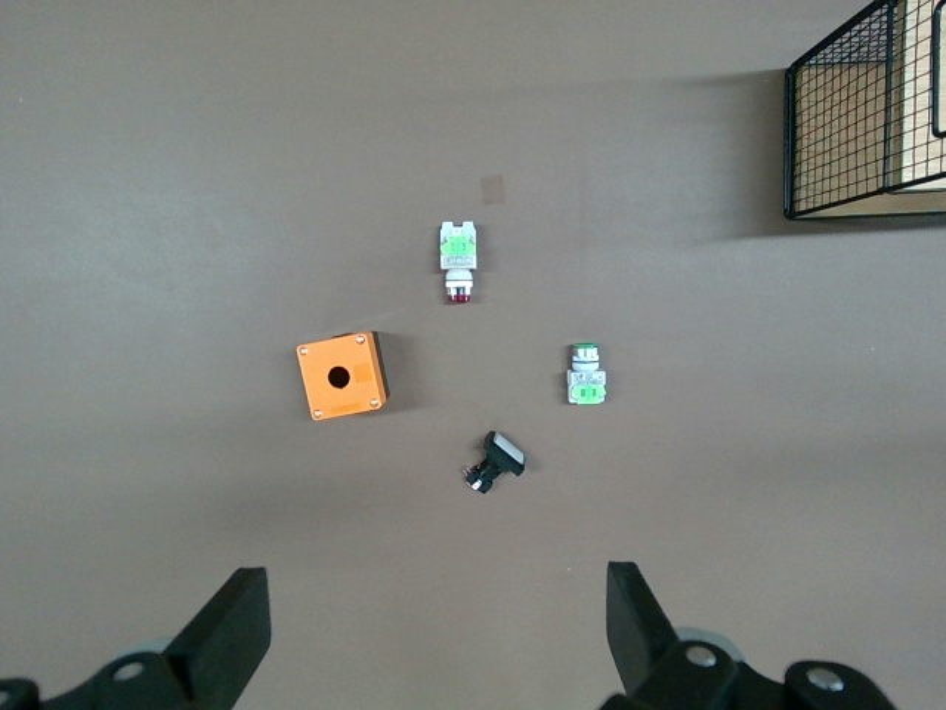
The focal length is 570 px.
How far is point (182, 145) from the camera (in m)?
0.602
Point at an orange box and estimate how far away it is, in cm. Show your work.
Pixel: (343, 369)
Opposite edges: (303, 383), (382, 368)
Size in the image = sqrt((382 - 303)^2 + (383 - 368)^2) = 80 px
True size: about 8.1 cm
Depth = focal length * true size / size in the image = 570 * 8.1 / 80 = 57.7 cm
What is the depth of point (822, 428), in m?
0.640
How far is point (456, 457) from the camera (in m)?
0.641
